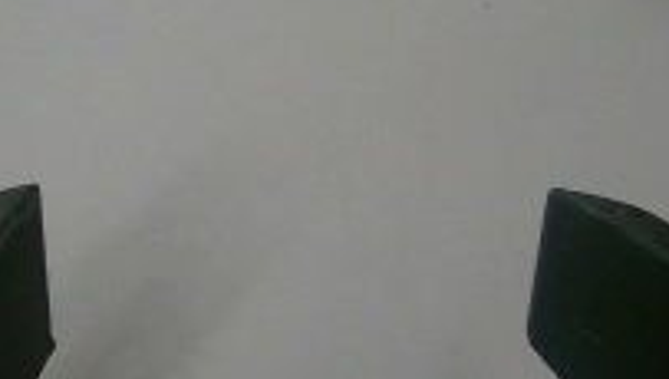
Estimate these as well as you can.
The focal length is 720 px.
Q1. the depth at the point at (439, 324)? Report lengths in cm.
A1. About 17.9 centimetres

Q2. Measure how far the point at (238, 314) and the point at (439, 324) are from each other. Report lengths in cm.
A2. About 5.1 centimetres

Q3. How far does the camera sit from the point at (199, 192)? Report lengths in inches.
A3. About 6.6 inches

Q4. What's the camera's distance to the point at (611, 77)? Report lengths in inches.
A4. About 9.9 inches

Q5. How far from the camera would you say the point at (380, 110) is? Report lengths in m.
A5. About 0.203 metres

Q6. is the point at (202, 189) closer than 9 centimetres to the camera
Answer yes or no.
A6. No

